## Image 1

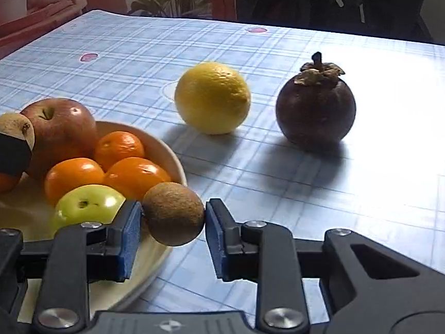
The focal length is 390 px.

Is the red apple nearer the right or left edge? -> left
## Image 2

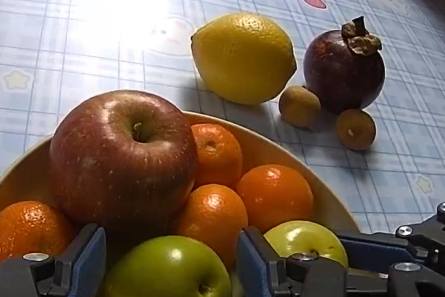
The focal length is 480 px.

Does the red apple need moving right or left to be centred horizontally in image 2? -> right
